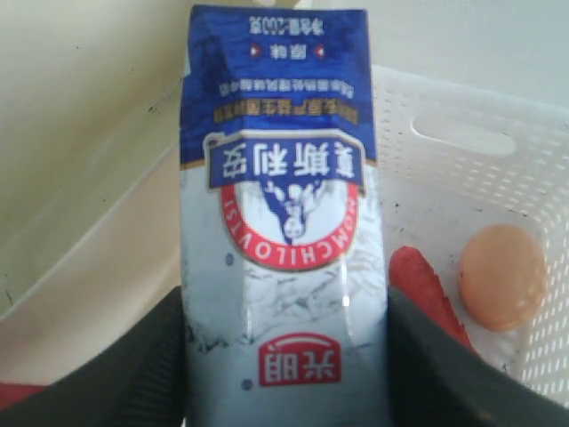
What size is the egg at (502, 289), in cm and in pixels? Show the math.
Physical size ≈ 5.5 cm
Endpoints: (502, 224), (502, 330)
Apparent size = 330 - 224 = 106 px
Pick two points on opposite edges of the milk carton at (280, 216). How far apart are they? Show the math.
Physical size ≈ 4.6 cm
Endpoints: (182, 217), (380, 215)
Apparent size = √((380 - 182)² + (217 - 215)²) = 198 px
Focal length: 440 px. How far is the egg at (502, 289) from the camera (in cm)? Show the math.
Distance from the camera = focal length · physical size / apparent size = 440 · 5.5 / 106 = 22.8 cm
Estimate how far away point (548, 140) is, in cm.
21.8
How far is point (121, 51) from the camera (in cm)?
32.5
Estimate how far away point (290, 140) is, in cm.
9.4
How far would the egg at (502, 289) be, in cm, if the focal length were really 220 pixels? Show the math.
Distance from the camera = focal length · physical size / apparent size = 220 · 5.5 / 106 = 11.4 cm
